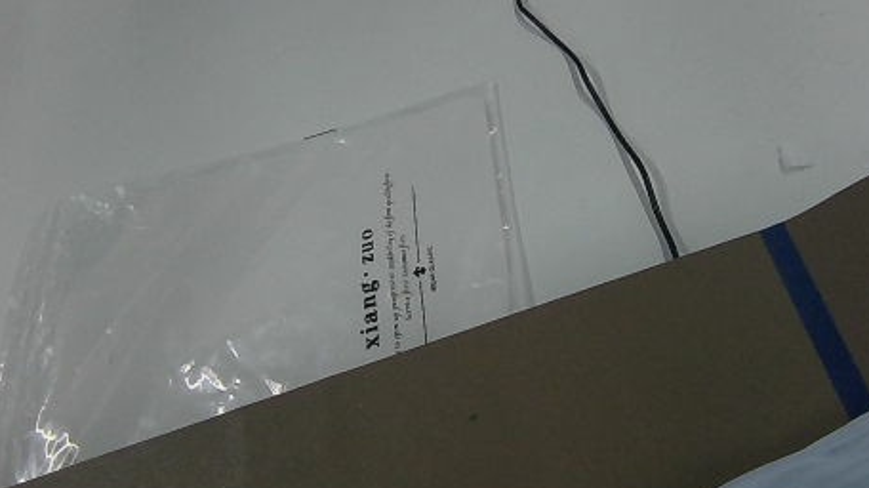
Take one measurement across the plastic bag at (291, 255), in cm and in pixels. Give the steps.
Real size ~ 34.5 cm
Edges: (4, 354), (507, 182)
Size in the image = sqrt((507 - 4)**2 + (354 - 182)**2) = 532 px
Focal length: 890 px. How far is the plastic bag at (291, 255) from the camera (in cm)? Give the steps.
Distance from the camera = focal length * real size / size in the image = 890 * 34.5 / 532 = 57.7 cm
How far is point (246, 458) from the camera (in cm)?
35.8
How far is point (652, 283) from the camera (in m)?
0.351
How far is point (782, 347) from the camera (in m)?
0.323
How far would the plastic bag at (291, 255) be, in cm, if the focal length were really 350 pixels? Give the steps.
Distance from the camera = focal length * real size / size in the image = 350 * 34.5 / 532 = 22.7 cm
